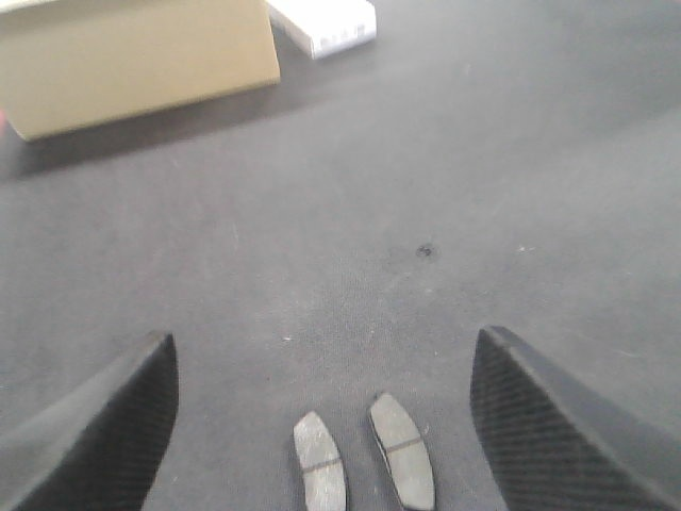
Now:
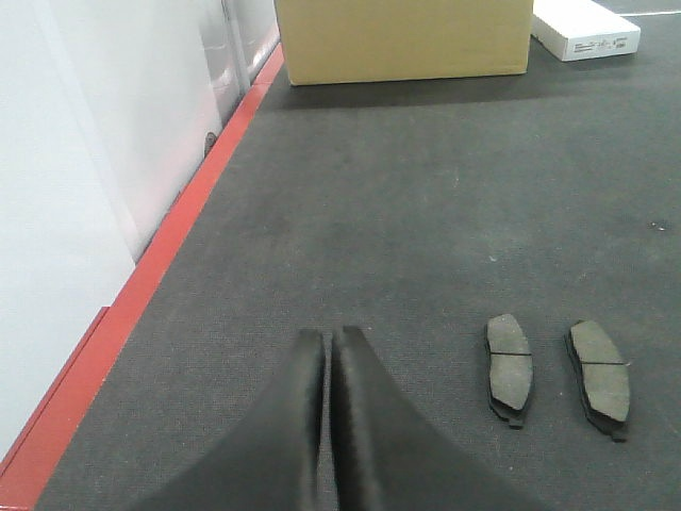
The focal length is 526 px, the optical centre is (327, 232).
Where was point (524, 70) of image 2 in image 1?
[278, 80]
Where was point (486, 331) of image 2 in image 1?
[294, 444]
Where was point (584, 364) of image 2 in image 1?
[389, 452]
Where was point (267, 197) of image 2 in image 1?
[22, 320]
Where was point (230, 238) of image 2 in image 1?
out of view
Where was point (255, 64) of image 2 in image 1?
out of view
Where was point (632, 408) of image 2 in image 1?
[437, 485]
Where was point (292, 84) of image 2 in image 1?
[24, 140]
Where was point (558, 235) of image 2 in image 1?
[342, 287]
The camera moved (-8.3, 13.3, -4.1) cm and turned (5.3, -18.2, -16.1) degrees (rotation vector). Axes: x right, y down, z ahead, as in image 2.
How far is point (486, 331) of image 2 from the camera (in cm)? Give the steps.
Same point in image 1: (294, 444)
Lens distortion: small
Corrected for the turn = (294, 444) rotated by (-5.3, 18.2, 16.1) degrees = (395, 511)
Shift in y = 511 - 331 = 180 px
Pixels from centre = 511 - 232 = 279 px
Depth = (focal length × move down - pixels from centre × move ahead) / shift = (526 × 13.3 - 279 × (-4.1)) / 180 = (6995.8 - (-1143.9)) / 180 = 8139.7 / 180 = 45.2 cm
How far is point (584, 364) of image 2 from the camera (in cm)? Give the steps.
Same point in image 1: (389, 452)
Lens distortion: small
Corrected for the turn = (389, 452) rotated by (-5.3, 18.2, 16.1) degrees = (494, 566)
Shift in y = 566 - 364 = 202 px
Pixels from centre = 566 - 232 = 334 px
Depth = (focal length × move down - pixels from centre × move ahead) / shift = (526 × 13.3 - 334 × (-4.1)) / 202 = (6995.8 - (-1369.4)) / 202 = 8365.2 / 202 = 41.4 cm
